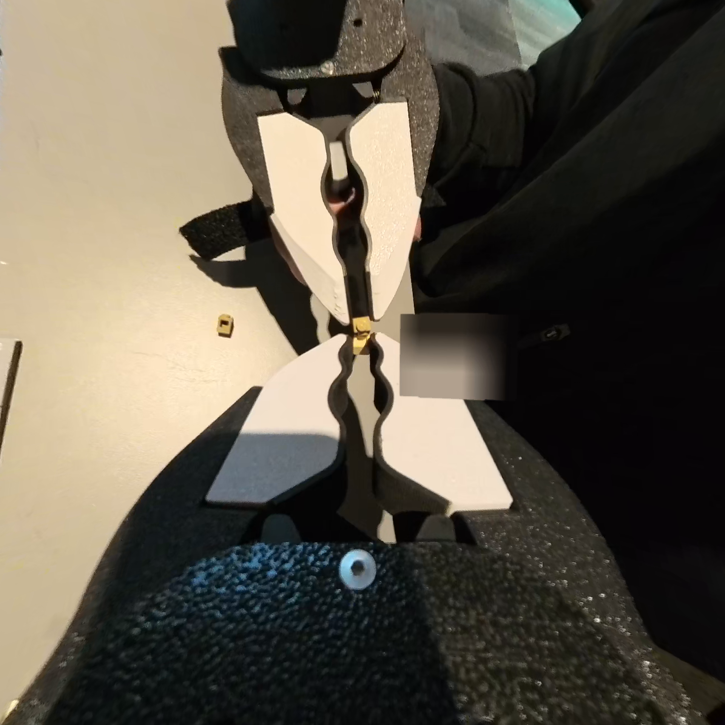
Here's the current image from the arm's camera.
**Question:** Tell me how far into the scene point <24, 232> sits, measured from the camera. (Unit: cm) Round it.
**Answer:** Approximately 17 centimetres

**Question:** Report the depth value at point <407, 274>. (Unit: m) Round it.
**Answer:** Approximately 0.27 metres

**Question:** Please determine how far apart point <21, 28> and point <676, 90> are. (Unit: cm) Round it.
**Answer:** Approximately 39 centimetres

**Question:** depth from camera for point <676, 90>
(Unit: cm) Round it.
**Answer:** Approximately 17 centimetres

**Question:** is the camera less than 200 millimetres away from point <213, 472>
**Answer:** Yes

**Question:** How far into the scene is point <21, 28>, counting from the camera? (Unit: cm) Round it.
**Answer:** Approximately 19 centimetres

